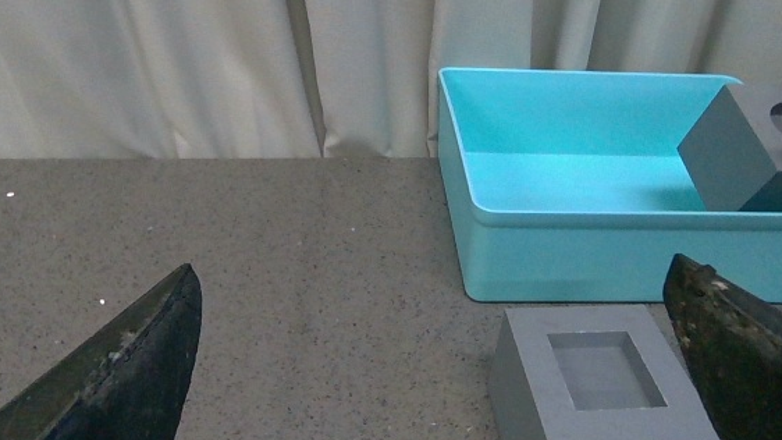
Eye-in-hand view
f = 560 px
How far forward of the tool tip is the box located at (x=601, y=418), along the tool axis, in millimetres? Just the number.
103
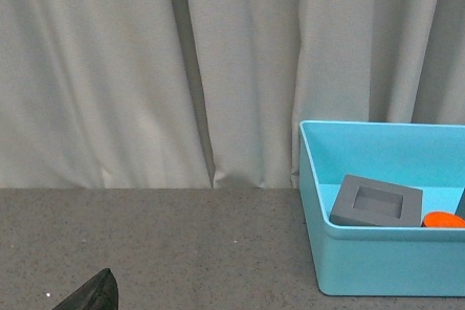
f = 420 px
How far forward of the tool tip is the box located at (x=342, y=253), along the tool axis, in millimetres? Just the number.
250
